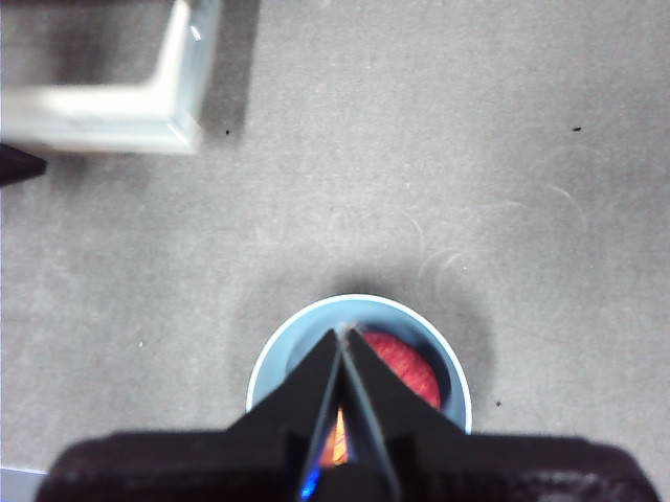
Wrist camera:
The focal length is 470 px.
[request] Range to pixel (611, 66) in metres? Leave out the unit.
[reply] 0.321
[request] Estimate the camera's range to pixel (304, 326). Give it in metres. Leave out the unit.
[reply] 0.279
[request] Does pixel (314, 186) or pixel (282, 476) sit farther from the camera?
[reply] pixel (314, 186)
